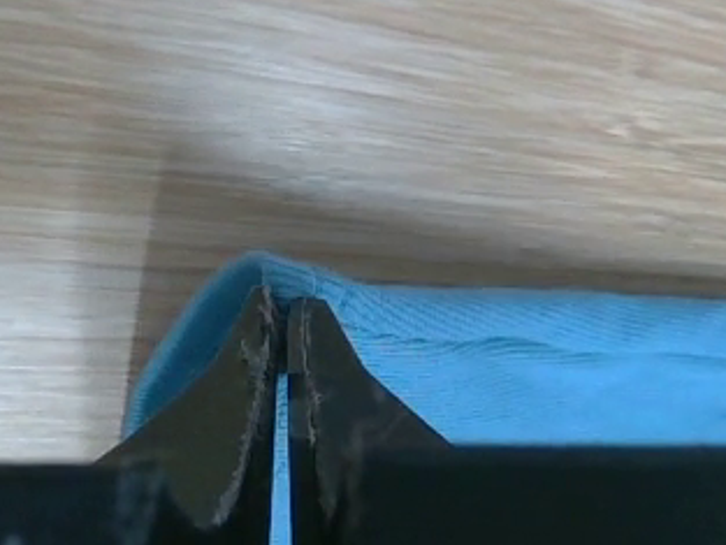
**Question:** I need to know which of the spot at pixel column 121, row 151 and the spot at pixel column 516, row 425 is farther from the camera.
**Answer:** From the camera's viewpoint, the farther of the spot at pixel column 121, row 151 and the spot at pixel column 516, row 425 is the spot at pixel column 516, row 425.

**Question:** Between the spot at pixel column 121, row 151 and the spot at pixel column 701, row 93, what's the distance?
**Answer:** Measured point to point, the spot at pixel column 121, row 151 and the spot at pixel column 701, row 93 are 14.8cm apart.

**Question:** Work out how much farther the spot at pixel column 548, row 409 lies from the camera than the spot at pixel column 251, row 369 does.
**Answer:** The camera's distance to the spot at pixel column 548, row 409 is greater than its distance to the spot at pixel column 251, row 369 by 13.8cm.

**Question:** For this image, is the spot at pixel column 38, row 163 less than 24cm away from the camera? Reply YES or NO.
**Answer:** YES

